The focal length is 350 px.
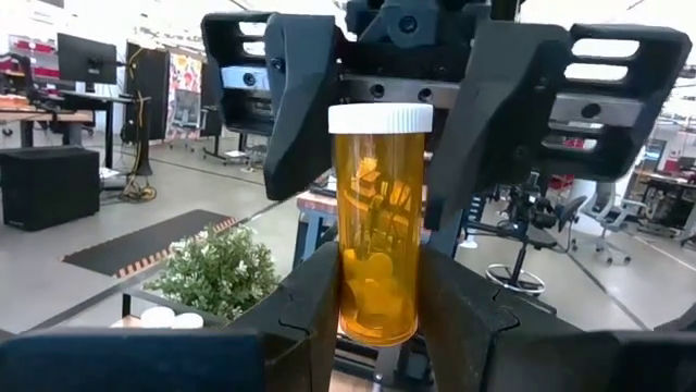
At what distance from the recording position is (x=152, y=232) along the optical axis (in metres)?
2.886

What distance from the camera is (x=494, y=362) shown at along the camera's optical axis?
0.061m

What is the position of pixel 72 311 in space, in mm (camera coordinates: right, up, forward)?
(-1464, -596, 1836)

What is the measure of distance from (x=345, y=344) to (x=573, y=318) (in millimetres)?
2650

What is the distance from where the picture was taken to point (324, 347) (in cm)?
6.7

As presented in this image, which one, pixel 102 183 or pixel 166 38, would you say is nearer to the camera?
pixel 102 183

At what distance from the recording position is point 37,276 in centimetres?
207.3

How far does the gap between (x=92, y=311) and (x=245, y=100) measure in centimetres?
223.7

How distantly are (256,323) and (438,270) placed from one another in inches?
1.80

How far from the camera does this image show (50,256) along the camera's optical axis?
89.90 inches

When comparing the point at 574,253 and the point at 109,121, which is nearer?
the point at 109,121

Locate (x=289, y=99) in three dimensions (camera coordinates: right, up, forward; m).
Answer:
(-0.023, 0.037, 0.133)

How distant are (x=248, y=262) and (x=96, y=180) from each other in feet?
10.246

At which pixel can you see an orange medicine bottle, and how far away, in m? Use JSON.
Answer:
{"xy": [378, 222], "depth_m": 0.088}

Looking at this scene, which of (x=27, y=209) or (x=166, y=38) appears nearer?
(x=27, y=209)

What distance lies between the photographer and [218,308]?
461mm

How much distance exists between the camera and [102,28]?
4.045m

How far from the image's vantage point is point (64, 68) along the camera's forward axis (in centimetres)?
292.6
